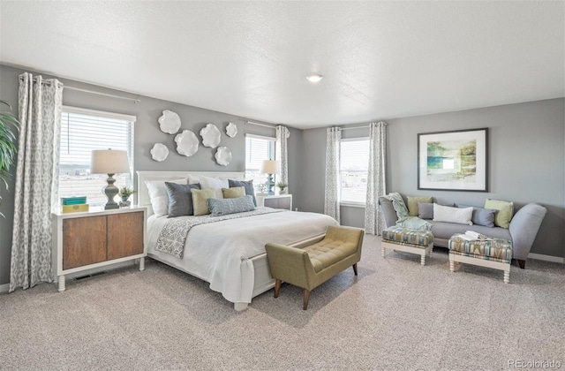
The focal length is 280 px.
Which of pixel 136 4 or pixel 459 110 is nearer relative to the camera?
pixel 136 4

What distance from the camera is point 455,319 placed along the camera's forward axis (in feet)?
8.16

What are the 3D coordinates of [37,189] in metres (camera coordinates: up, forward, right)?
(-0.04, 3.11, -2.70)

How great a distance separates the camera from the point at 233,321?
96.2 inches

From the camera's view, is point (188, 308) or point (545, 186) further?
point (545, 186)

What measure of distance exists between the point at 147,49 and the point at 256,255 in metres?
2.21

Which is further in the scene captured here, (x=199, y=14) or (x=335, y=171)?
(x=335, y=171)

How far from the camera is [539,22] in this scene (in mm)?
2107

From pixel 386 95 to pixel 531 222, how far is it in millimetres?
2509

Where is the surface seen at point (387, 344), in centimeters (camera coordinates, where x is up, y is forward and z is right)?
(-120, 212, 79)

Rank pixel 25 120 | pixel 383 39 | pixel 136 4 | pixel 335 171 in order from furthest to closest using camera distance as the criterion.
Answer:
pixel 335 171 → pixel 25 120 → pixel 383 39 → pixel 136 4

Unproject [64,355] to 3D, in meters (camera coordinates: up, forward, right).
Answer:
(-1.20, 1.99, -1.54)

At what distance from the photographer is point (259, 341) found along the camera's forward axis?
2.17m

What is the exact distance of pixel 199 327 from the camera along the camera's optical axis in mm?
2355

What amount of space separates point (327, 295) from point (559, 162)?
4.15 meters

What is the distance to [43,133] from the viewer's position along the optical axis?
3170mm

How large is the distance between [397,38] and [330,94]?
166cm

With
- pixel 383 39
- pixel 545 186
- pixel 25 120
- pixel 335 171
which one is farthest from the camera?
pixel 335 171

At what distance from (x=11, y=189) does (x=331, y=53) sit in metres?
3.67

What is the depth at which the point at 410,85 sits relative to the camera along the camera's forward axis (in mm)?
3588

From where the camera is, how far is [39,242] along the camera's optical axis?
3141mm

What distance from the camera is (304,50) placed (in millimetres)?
2596

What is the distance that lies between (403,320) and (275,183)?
4227 millimetres
